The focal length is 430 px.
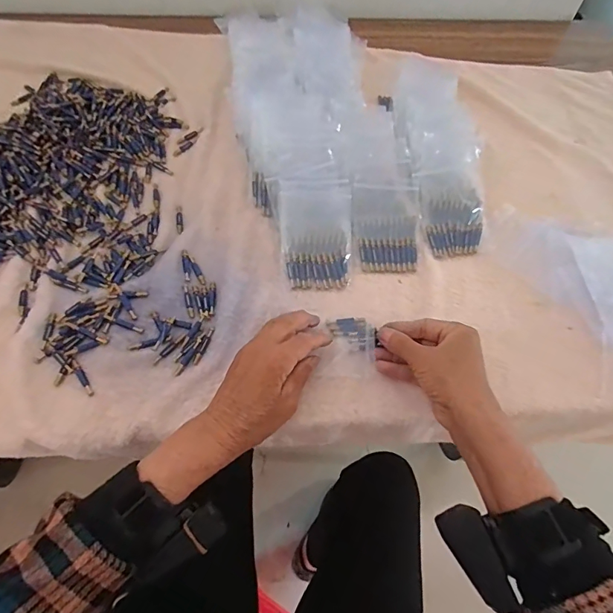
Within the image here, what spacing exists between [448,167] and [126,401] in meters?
0.434

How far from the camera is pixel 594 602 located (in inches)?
10.07

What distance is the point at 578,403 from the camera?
0.411 meters

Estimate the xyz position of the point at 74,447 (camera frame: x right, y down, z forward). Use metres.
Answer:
(-0.203, 0.123, 0.373)

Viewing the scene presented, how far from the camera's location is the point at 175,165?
0.547 m

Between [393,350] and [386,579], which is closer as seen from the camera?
[393,350]

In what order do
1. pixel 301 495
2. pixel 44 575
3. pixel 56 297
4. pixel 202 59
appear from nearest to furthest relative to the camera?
pixel 44 575 < pixel 56 297 < pixel 202 59 < pixel 301 495

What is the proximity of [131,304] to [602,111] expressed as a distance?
0.711 metres

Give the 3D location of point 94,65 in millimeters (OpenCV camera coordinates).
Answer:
(-324, -370, 653)

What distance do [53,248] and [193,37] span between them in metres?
0.452

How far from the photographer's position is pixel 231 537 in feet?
2.120

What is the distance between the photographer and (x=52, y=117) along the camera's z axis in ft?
1.827

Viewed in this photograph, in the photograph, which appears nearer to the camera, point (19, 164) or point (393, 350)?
point (393, 350)

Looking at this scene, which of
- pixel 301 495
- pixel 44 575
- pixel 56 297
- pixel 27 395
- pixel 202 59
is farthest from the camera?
pixel 301 495

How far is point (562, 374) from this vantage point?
42.3cm

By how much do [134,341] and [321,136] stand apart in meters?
0.303

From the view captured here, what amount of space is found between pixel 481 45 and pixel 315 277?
1.932ft

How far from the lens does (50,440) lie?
37.1 cm

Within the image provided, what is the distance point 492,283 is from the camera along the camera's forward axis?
1.563 ft

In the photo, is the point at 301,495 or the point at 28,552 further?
the point at 301,495

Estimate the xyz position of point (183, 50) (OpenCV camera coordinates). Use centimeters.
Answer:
(-19.6, -40.7, 67.6)

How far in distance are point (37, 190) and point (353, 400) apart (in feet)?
1.435

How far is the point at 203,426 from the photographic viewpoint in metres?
0.347
